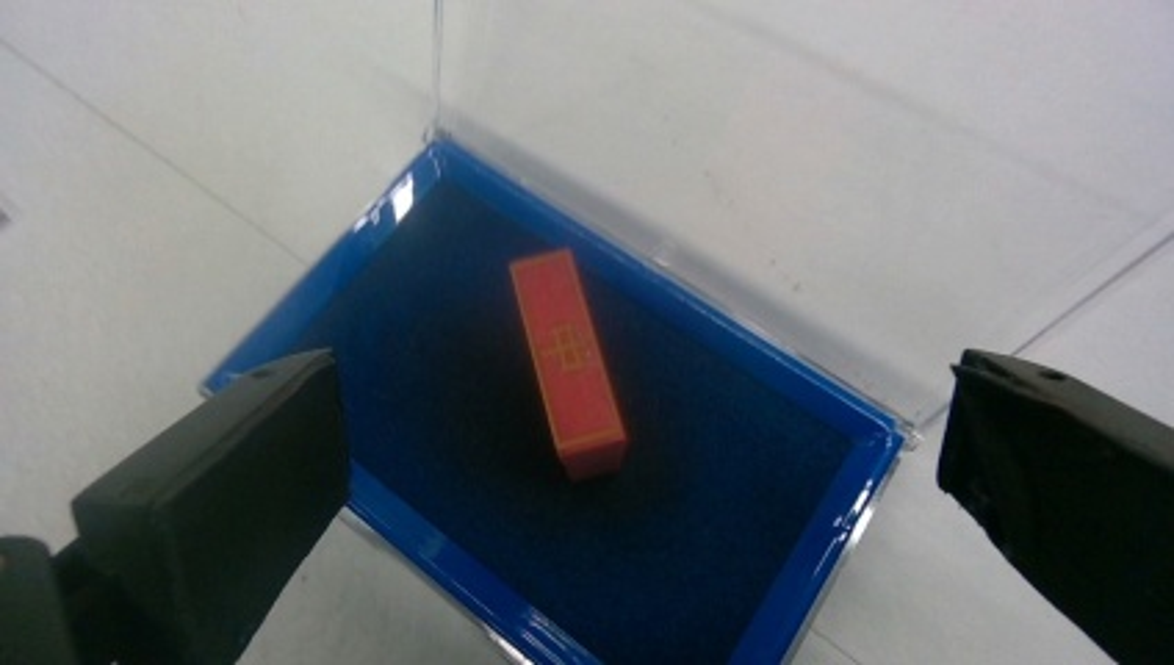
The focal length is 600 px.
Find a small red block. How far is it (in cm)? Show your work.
Location: (566, 361)
Edges: (535, 374), (601, 354)
Size in the image = sqrt((601 - 535)^2 + (374 - 354)^2) = 69 px
Physical size: about 1.0 cm
Depth = focal length * physical size / size in the image = 600 * 1.0 / 69 = 8.7 cm
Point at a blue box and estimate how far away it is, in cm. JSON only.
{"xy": [361, 278], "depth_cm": 14.4}
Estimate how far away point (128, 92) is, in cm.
18.4
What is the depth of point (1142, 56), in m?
0.182
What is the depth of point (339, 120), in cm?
17.9
